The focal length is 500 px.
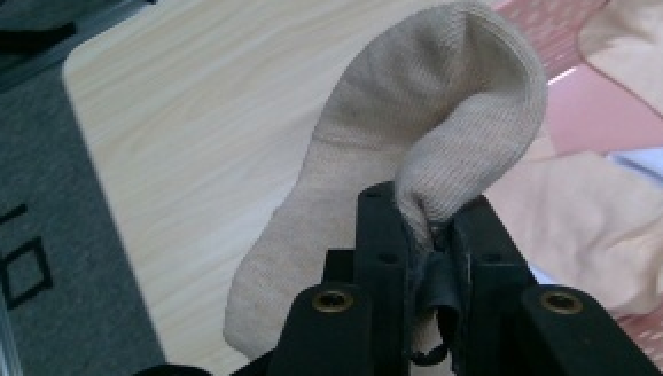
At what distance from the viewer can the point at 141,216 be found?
387 millimetres

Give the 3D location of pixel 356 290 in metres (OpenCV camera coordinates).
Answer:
(0.004, 0.016, 0.076)

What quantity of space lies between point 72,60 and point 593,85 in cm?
41.7

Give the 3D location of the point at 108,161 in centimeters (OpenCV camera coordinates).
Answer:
(-17.3, -2.0, 40.7)

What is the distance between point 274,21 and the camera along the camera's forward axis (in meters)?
0.408

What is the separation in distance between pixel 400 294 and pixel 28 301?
127.1 centimetres

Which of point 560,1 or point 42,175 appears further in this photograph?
point 42,175

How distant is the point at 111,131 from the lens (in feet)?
1.358

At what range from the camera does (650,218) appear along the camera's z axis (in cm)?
27.7

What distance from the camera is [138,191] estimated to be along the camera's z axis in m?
0.393

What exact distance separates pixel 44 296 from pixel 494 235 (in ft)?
4.098

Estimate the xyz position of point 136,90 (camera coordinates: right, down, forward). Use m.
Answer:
(-0.156, -0.079, 0.419)

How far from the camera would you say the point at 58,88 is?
4.154 ft

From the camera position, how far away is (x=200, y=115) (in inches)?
15.73

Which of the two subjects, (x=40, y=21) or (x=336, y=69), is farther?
(x=40, y=21)

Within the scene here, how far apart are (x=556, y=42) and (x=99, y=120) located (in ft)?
1.173

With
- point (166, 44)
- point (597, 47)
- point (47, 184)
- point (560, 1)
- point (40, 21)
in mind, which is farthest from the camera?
point (40, 21)

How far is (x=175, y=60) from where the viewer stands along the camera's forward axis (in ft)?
1.374

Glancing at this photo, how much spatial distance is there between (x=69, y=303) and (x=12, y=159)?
0.394 m

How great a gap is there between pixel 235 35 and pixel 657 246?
0.341 meters

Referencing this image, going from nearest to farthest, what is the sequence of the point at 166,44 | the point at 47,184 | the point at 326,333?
the point at 326,333 → the point at 166,44 → the point at 47,184

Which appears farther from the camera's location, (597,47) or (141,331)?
(141,331)

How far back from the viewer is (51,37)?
4.268 ft
